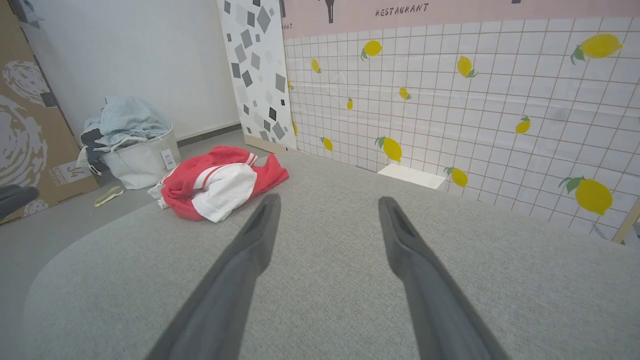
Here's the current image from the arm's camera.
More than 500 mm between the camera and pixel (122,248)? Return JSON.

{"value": false}

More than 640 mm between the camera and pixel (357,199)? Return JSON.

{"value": false}

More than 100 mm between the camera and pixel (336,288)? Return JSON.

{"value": true}

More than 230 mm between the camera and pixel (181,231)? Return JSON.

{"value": true}

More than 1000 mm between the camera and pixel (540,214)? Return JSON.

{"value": false}

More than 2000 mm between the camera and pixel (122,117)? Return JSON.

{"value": false}

